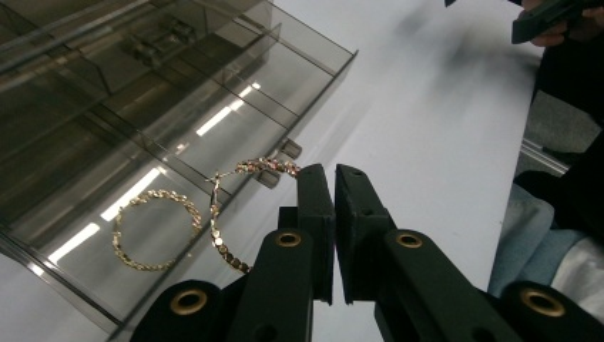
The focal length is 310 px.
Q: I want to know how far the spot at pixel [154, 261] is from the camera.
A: 18.9cm.
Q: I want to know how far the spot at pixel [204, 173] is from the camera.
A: 22.7cm.
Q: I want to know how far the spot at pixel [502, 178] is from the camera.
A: 27.6cm.
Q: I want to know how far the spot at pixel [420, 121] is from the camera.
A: 29.7cm.
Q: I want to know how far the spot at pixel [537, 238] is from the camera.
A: 33.7cm.
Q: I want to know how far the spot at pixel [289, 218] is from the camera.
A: 8.8cm.
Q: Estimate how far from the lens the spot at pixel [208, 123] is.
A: 25.2cm.
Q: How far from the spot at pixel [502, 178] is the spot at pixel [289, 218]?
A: 26.3cm.
